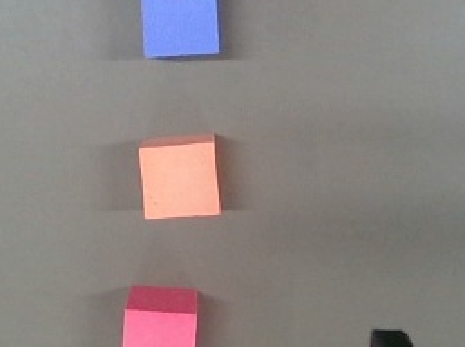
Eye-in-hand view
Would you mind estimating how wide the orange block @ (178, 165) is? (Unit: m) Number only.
0.06
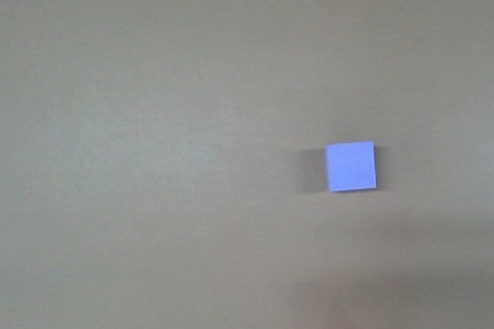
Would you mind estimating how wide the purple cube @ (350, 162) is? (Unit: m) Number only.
0.06
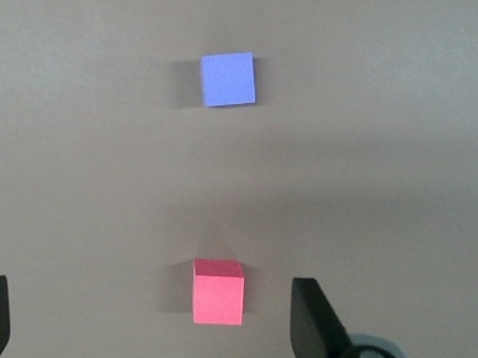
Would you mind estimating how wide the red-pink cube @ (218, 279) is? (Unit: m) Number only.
0.06
